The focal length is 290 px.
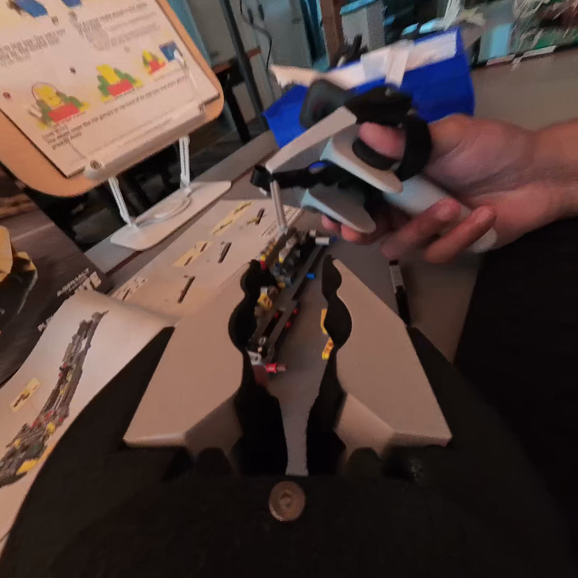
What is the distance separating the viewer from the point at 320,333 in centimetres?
24.1

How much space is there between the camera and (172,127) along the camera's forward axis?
0.448 metres

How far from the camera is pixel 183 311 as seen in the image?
31.8cm

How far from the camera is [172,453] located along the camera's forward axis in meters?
0.060

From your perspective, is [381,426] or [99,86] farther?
[99,86]

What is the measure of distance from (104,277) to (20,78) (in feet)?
0.838

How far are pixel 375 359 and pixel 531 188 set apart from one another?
204 mm

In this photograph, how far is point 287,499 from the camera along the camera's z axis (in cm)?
5.1

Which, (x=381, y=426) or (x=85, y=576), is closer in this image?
(x=85, y=576)

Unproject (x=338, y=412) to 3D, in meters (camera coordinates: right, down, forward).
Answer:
(0.012, 0.030, 0.069)

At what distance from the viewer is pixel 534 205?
0.654 feet

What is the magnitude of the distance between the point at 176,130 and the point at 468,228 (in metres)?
0.443

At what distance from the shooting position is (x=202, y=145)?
154.33 inches

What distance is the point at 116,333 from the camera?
281 mm

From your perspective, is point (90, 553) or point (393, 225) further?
point (393, 225)

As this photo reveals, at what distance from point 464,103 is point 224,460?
0.485m

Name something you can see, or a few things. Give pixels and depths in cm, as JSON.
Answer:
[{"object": "grey axle", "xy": [278, 206], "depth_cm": 15.8}, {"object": "blue bin", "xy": [433, 90], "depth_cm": 38.0}, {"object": "worktop", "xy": [433, 311], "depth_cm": 22.1}, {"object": "lego chassis", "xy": [281, 300], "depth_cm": 27.5}]

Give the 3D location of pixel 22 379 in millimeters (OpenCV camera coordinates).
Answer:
(-291, 100, 317)
